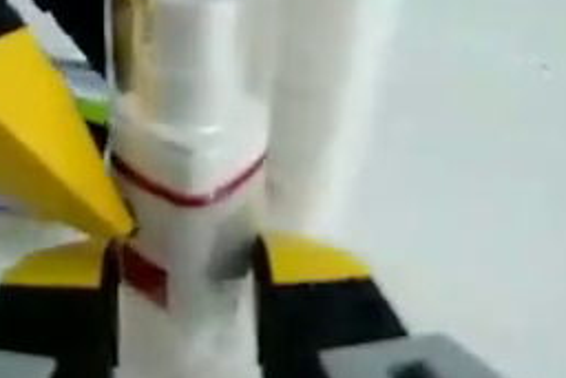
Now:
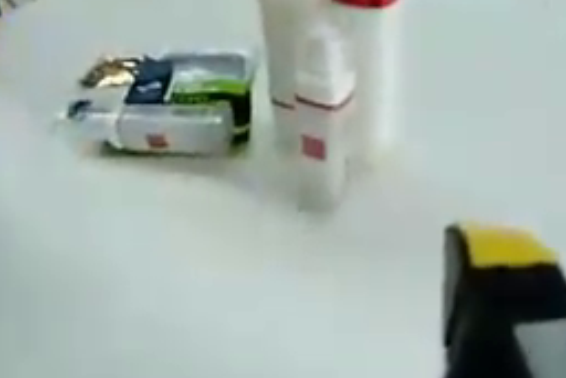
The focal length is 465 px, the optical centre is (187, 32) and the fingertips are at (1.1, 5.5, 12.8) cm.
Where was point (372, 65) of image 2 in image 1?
[320, 79]
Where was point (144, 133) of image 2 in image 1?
out of view
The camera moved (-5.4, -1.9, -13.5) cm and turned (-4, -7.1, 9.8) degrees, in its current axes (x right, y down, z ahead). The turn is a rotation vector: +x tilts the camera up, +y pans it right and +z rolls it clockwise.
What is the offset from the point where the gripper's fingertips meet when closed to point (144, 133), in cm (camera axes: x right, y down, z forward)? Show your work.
In image 1: out of view, so can't triangulate
Depth: about 33.2 cm
Right of the camera: about -3.1 cm
Down from the camera: about 7.4 cm
From the fingertips = (right, down, depth) - fingertips = (-3.1, 7.4, 33.2) - (1.1, 5.5, 12.8) = (-4.2, 1.9, 20.4) cm
Between the fingers? no
